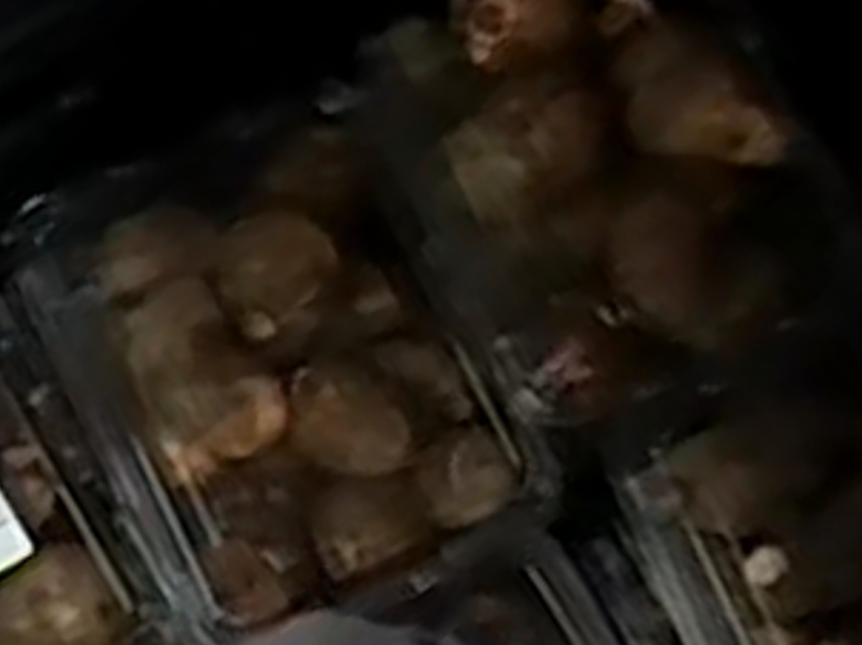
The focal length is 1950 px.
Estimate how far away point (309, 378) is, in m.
0.619
